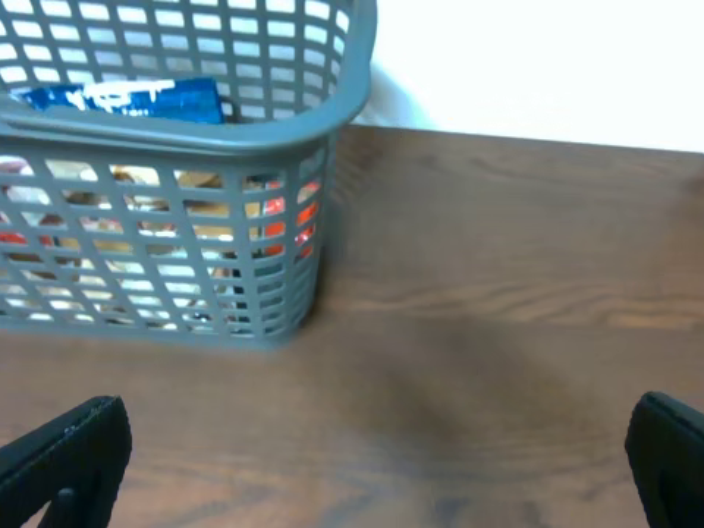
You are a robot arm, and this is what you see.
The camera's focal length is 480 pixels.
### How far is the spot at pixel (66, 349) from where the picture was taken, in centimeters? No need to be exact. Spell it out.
Forty-six centimetres.

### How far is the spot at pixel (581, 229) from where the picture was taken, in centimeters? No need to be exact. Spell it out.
Sixty centimetres.

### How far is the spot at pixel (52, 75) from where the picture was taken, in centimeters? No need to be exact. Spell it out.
Fifty-three centimetres.

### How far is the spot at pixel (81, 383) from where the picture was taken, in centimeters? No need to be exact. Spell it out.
Forty-four centimetres.

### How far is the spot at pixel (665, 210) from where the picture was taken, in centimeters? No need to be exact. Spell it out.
Sixty-three centimetres.

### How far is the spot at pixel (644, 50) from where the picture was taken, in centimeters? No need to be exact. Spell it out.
Sixty-one centimetres.

